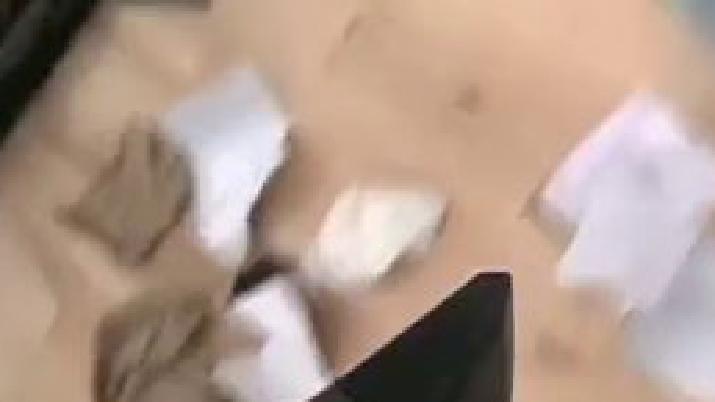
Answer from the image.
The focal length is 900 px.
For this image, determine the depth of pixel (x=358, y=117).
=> 52.8 cm
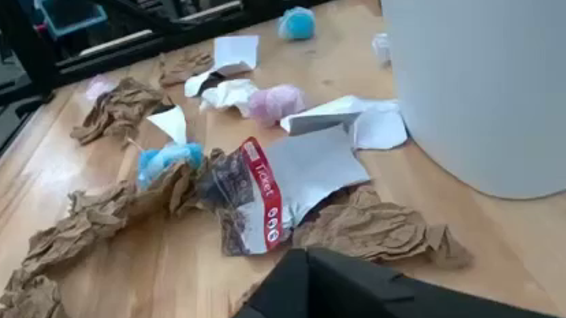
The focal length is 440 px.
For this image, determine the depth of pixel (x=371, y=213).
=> 26.5 cm
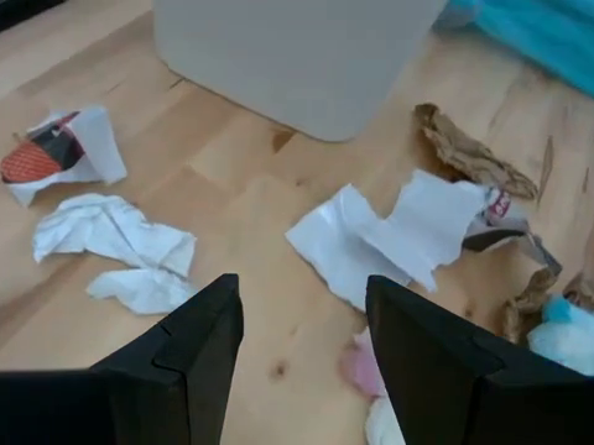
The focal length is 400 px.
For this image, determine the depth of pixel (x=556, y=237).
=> 34.9 cm
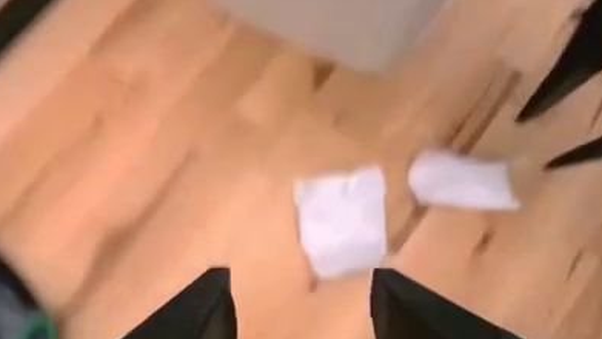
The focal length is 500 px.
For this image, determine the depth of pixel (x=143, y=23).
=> 42.4 cm
